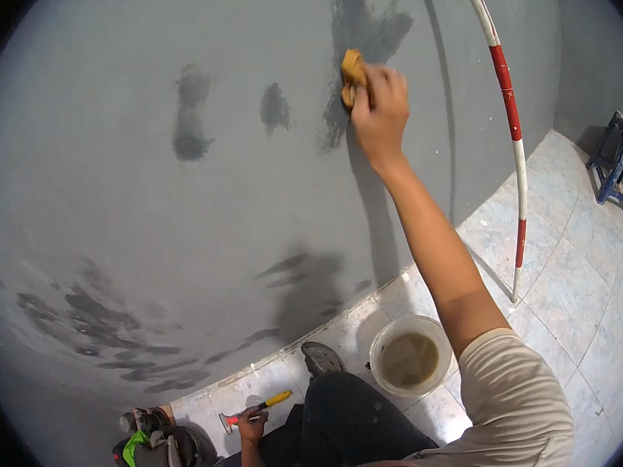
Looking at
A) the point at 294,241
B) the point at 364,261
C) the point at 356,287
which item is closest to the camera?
the point at 294,241

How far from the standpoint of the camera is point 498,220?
2.403ft

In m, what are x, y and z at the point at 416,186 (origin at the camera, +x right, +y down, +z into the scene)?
(0.149, -0.067, 0.314)

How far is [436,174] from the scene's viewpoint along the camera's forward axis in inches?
21.13

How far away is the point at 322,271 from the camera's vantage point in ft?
1.899

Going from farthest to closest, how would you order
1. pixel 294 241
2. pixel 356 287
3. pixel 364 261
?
pixel 356 287 → pixel 364 261 → pixel 294 241

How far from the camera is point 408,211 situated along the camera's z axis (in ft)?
1.056

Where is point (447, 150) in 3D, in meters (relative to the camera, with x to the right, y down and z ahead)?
(0.334, -0.205, 0.496)

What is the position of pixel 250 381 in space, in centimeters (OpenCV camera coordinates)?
(-23.2, 55.3, 75.0)

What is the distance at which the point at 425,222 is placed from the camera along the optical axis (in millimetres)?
315

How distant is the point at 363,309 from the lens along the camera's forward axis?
0.772m

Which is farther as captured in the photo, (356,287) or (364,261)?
(356,287)

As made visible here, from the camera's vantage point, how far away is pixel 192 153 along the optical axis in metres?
0.278

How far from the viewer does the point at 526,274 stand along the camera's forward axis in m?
0.579

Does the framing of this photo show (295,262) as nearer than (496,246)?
Yes

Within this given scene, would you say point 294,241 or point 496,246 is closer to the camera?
point 294,241

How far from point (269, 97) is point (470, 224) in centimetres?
85.6

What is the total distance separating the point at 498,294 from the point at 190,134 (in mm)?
918

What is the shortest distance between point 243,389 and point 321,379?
42.2 cm

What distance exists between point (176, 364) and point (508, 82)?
106.4cm

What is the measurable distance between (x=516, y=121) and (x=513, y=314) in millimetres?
615

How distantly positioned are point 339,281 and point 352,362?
11.53 inches

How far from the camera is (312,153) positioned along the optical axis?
365mm
